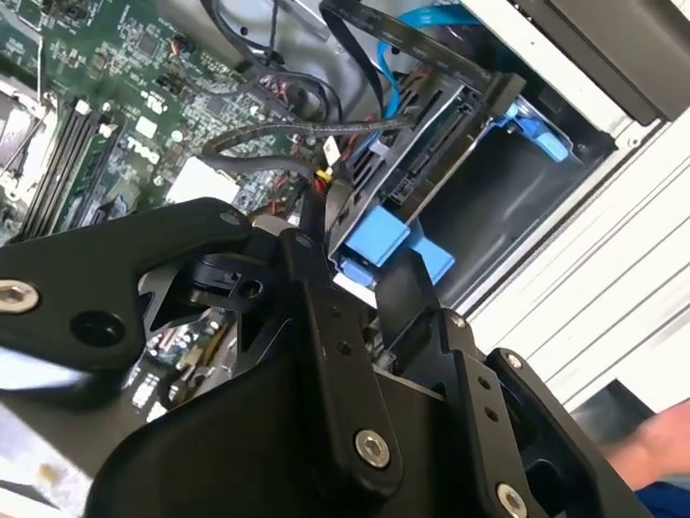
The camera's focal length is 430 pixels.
Question: What's the distance from my viewpoint to point (484, 259), in cm? Digits only.
Answer: 22.5

Question: is the disk at (415, 161) more distant from the lens than point (225, 337)
Reply YES or NO.
Answer: NO

Question: Tell me how far into the scene point (519, 420) sits, measured from the camera. Measure in cm. Digits only.
Answer: 10.3

